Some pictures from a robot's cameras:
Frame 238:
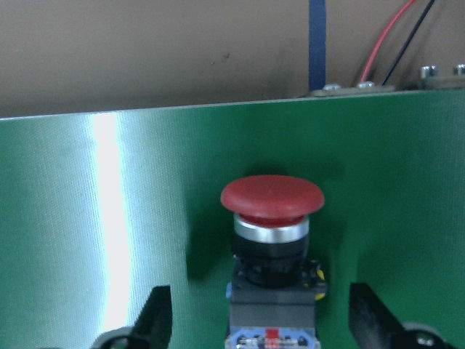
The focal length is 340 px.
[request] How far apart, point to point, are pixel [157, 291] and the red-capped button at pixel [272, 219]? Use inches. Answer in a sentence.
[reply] The distance of pixel [157, 291] from the red-capped button at pixel [272, 219] is about 2.3 inches.
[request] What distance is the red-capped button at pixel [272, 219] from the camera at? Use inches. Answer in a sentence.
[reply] The red-capped button at pixel [272, 219] is at a depth of 5.1 inches.
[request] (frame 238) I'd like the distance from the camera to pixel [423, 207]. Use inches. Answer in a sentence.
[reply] As far as I can tell, pixel [423, 207] is 5.9 inches from the camera.
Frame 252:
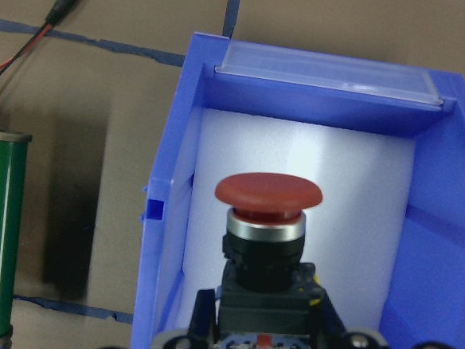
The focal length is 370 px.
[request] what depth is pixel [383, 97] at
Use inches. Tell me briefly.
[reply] The picture puts pixel [383, 97] at a depth of 10.1 inches.
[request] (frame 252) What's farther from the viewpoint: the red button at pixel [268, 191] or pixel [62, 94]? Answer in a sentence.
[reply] Between the red button at pixel [268, 191] and pixel [62, 94], the more distant from the lens is pixel [62, 94].
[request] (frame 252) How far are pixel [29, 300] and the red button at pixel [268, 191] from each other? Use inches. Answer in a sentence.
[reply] The direct distance between pixel [29, 300] and the red button at pixel [268, 191] works out to 12.2 inches.
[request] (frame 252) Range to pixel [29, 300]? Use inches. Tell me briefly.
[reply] Measured from the camera, pixel [29, 300] is 13.5 inches away.
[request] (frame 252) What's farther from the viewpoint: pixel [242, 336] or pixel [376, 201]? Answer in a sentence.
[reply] From the camera's viewpoint, the farther of pixel [242, 336] and pixel [376, 201] is pixel [376, 201].
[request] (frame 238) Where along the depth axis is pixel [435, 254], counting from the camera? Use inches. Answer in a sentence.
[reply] As far as I can tell, pixel [435, 254] is 6.1 inches from the camera.
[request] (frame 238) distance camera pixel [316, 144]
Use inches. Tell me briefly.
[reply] Looking through the camera, pixel [316, 144] is about 5.8 inches away.
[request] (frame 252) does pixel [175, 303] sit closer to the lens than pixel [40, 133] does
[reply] yes
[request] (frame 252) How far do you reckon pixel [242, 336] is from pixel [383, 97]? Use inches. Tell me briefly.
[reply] Between pixel [242, 336] and pixel [383, 97], the distance is 8.0 inches.
